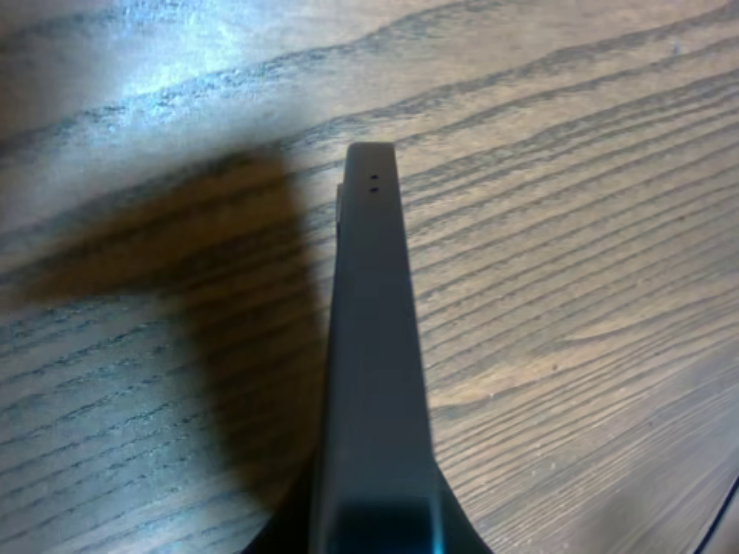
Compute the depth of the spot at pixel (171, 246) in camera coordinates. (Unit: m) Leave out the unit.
0.103

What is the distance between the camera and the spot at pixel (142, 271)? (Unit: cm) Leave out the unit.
10.2

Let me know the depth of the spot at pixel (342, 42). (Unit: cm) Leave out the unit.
10.8

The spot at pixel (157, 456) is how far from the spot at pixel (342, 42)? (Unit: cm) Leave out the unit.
10.3

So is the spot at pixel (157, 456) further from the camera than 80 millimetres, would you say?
Yes

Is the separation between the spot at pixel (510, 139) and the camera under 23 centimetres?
Yes

